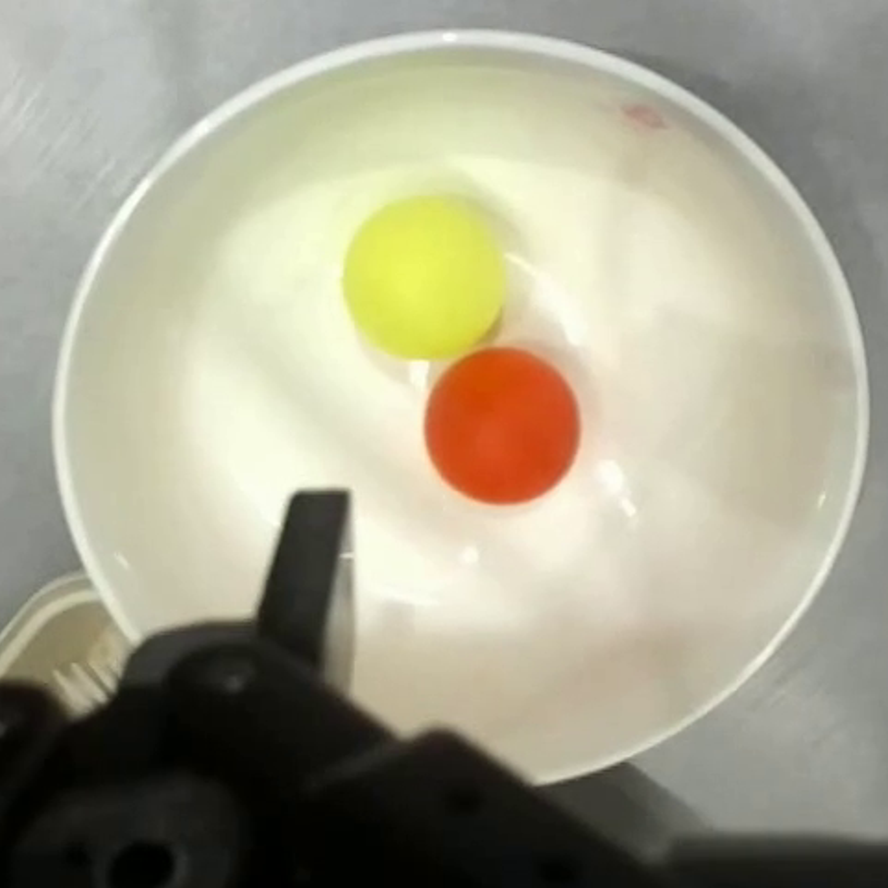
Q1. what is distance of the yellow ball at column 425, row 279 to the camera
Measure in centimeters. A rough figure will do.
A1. The camera is 32 centimetres from the yellow ball at column 425, row 279.

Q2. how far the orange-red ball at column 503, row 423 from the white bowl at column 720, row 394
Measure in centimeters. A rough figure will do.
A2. Roughly 5 centimetres.

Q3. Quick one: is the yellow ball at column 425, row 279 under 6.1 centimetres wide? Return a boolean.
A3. True

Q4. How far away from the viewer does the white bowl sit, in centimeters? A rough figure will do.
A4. The white bowl sits about 33 centimetres away.

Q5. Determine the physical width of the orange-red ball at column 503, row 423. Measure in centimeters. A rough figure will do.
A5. 4 centimetres

